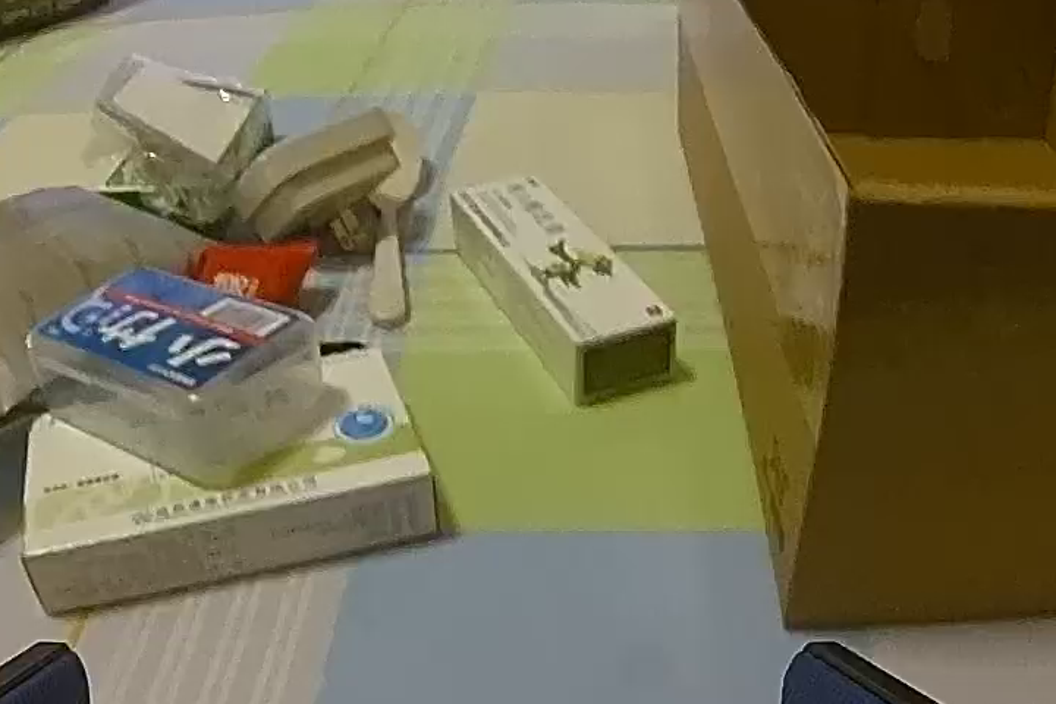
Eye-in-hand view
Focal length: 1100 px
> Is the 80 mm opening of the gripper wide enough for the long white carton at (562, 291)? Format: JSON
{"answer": true}
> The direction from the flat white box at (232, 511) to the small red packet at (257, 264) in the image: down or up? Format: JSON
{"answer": "up"}
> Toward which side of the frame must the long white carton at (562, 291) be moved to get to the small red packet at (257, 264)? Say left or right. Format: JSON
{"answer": "left"}
